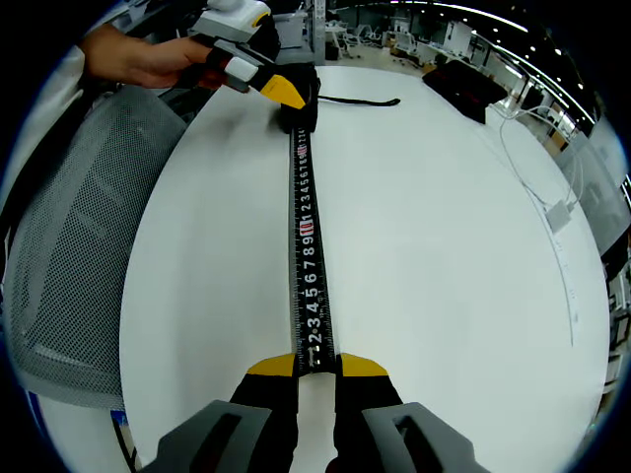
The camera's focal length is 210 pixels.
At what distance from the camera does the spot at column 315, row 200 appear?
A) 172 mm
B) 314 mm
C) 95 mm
A
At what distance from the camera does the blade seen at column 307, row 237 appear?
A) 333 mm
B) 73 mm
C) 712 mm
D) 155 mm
D
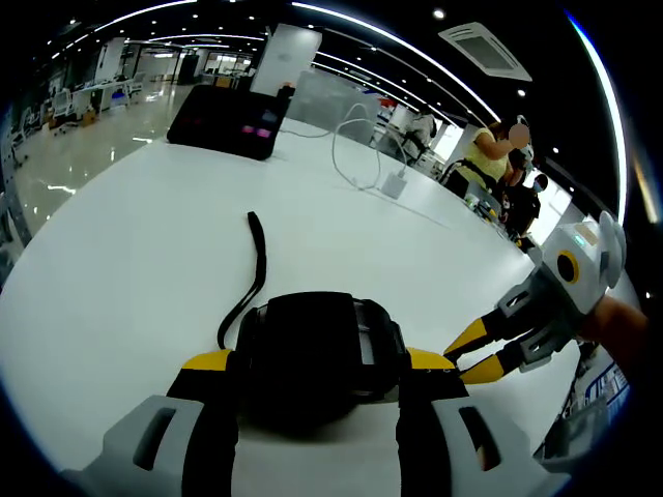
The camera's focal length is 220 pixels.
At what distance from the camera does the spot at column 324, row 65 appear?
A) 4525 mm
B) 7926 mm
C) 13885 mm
A
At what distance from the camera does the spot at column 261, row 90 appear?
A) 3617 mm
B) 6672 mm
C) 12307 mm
A
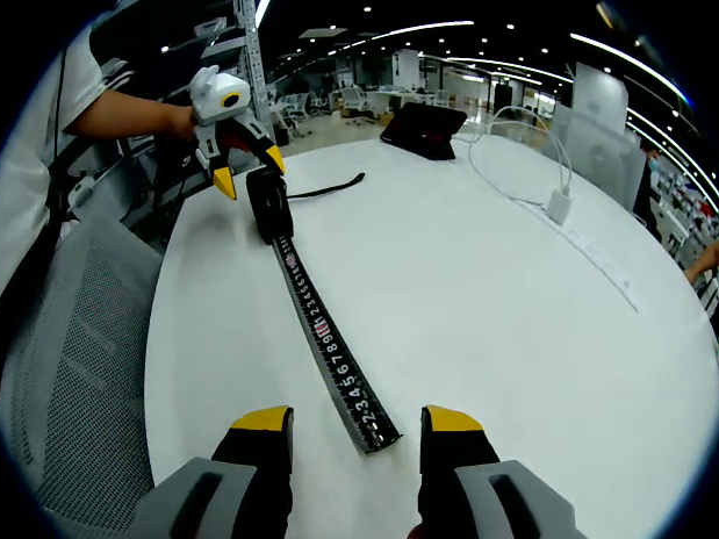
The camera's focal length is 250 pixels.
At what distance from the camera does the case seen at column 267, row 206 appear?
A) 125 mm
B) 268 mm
B
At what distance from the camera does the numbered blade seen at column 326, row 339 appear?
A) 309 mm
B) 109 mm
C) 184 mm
C
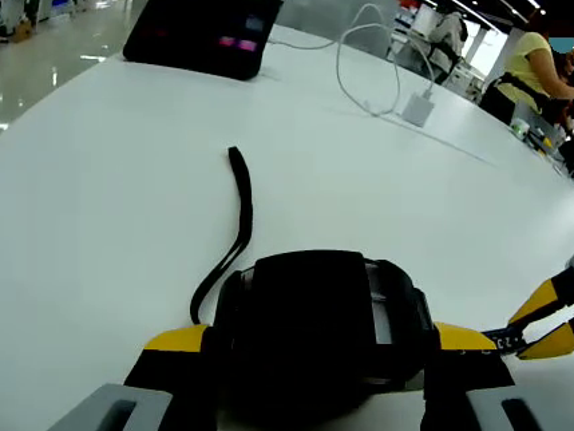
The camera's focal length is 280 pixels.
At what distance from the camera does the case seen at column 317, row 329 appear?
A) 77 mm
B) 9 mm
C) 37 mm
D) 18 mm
A
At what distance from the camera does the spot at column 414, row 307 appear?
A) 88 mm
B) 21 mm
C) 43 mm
A
